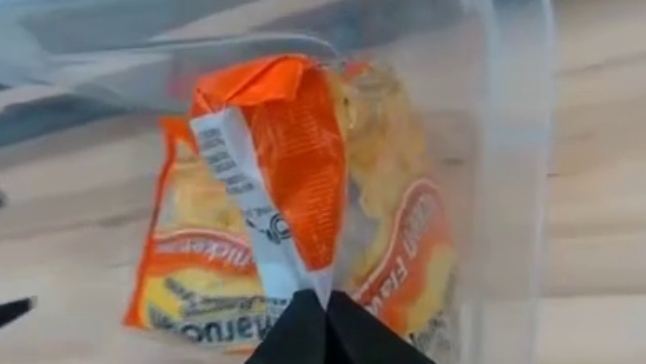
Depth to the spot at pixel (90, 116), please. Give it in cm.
~35.1 cm
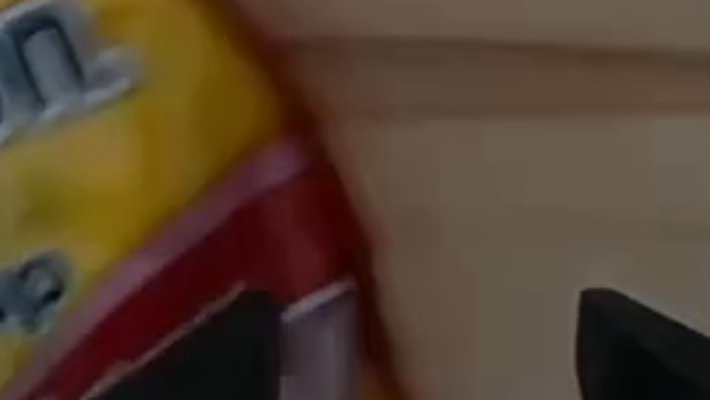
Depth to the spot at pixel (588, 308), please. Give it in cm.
~9.9 cm
